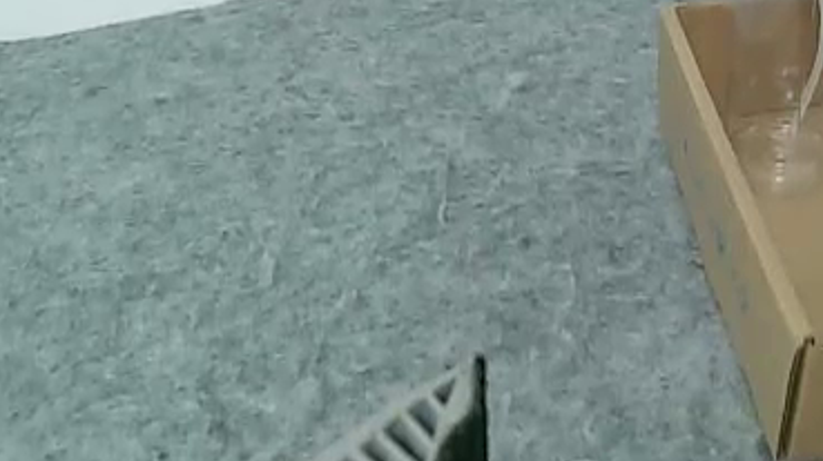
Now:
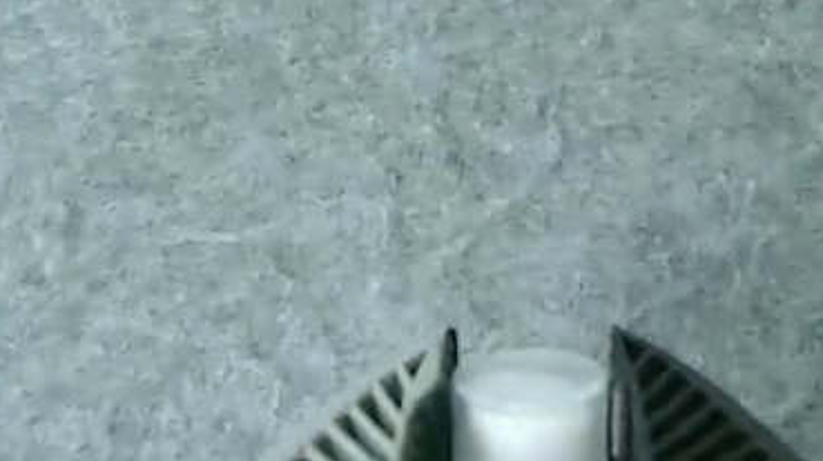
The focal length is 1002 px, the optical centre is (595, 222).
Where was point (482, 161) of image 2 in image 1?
[246, 425]
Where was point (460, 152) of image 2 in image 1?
[224, 420]
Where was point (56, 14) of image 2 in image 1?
out of view
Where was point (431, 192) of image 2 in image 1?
out of view
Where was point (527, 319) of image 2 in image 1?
out of view
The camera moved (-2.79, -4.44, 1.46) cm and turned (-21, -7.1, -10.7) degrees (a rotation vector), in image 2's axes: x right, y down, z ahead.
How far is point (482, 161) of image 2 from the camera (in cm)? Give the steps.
Same point in image 1: (246, 425)
Lens distortion: small
Without the rotation = (246, 425) rotated by (21, 7.1, 10.7) degrees = (383, -1)
Shift in y = -1 - 161 = -162 px
Pixels from centre = -1 - 222 = -223 px
Depth = (focal length · move down - pixels from centre · move ahead) / shift = (1002 · (-4.44) - (-223) · 1.46) / (-162) = (-4448.88 - (-325.58)) / (-162) = -4123.3 / (-162) = 25.5 cm
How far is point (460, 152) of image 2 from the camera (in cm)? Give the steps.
Same point in image 1: (224, 420)
Lens distortion: small
Without the rotation = (224, 420) rotated by (21, 7.1, 10.7) degrees = (363, -9)
Shift in y = -9 - 152 = -161 px
Pixels from centre = -9 - 222 = -231 px
Depth = (focal length · move down - pixels from centre · move ahead) / shift = (1002 · (-4.44) - (-231) · 1.46) / (-161) = (-4448.88 - (-337.26)) / (-161) = -4111.62 / (-161) = 25.5 cm
